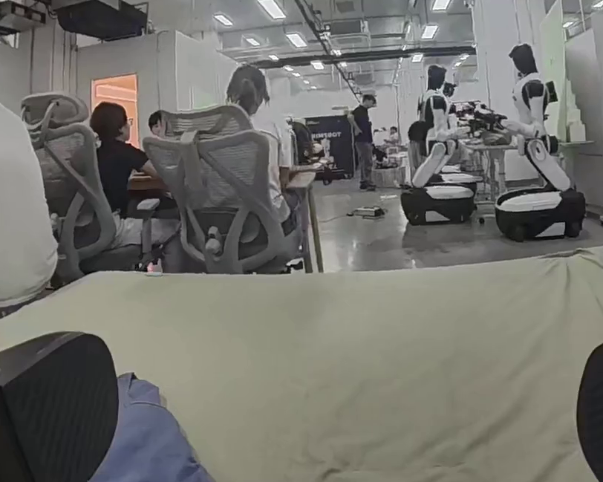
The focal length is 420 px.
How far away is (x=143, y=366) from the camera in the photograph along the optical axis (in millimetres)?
784

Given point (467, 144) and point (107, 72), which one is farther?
point (107, 72)

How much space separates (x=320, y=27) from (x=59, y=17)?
4945mm

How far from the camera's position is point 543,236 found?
2.925 metres

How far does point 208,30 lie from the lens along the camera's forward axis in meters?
7.531

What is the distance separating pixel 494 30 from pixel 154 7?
5989 mm

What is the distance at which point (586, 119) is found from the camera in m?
3.036

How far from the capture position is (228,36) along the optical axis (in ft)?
25.406

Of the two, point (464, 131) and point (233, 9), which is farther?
point (233, 9)

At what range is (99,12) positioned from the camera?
572.7 cm

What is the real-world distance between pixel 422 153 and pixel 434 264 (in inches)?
67.47

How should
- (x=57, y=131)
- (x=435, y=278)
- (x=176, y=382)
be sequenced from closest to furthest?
(x=176, y=382)
(x=435, y=278)
(x=57, y=131)

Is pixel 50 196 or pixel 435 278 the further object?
pixel 50 196

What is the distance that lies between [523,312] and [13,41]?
8.744m

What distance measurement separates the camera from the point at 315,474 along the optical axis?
48.6 cm

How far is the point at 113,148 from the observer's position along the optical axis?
1967 millimetres

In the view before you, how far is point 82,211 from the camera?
1748mm

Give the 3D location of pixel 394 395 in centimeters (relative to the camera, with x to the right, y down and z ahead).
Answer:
(14.0, 25.0, 64.3)

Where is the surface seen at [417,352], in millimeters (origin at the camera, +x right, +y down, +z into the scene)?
(210, 215, 764)

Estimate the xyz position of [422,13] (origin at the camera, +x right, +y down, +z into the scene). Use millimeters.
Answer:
(2264, -4249, 6934)

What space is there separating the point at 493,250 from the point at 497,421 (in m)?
2.670

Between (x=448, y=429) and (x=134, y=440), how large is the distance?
16.61 inches

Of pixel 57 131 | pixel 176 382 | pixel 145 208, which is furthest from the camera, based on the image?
pixel 145 208
